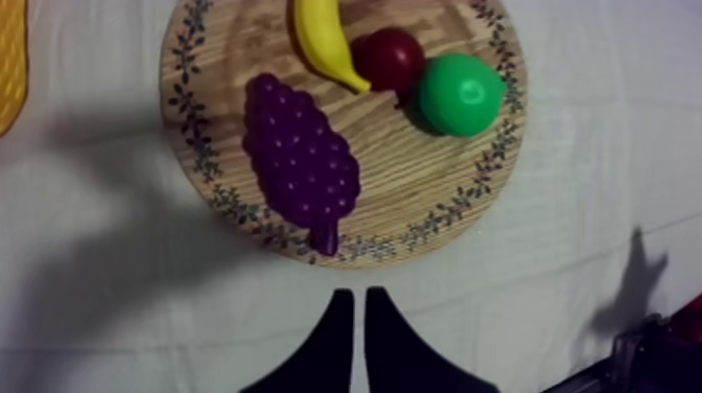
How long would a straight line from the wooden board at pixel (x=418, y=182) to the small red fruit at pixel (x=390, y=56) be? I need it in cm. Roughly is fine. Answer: 11
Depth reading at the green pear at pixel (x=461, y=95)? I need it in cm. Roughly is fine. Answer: 30
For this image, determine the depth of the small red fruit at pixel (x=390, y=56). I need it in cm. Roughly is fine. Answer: 29
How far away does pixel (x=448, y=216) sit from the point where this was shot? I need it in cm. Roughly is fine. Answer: 35
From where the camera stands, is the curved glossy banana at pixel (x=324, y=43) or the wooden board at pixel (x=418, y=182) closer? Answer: curved glossy banana
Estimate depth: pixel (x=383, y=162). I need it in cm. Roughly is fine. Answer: 34
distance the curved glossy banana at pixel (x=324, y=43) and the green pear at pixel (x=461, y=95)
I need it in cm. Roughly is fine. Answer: 11
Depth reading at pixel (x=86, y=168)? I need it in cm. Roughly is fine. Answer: 29
